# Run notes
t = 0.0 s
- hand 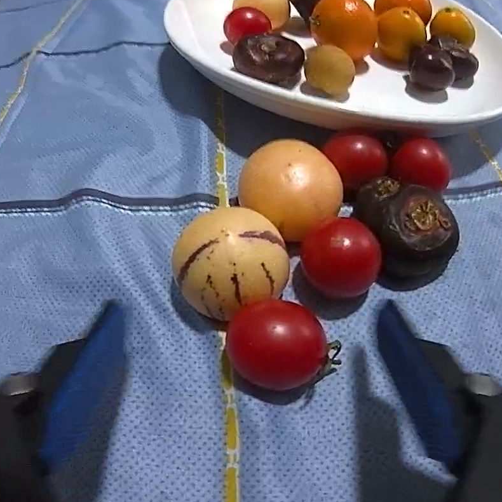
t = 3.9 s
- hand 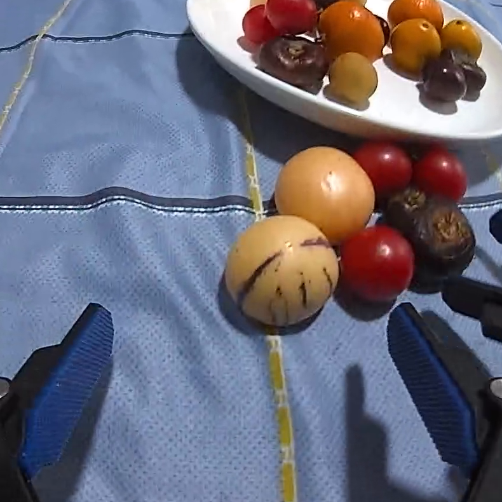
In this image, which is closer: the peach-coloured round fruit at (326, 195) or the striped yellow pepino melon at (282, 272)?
the striped yellow pepino melon
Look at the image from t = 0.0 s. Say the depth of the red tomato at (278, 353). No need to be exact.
around 109 millimeters
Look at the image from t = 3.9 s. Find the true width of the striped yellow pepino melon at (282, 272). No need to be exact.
around 39 millimeters
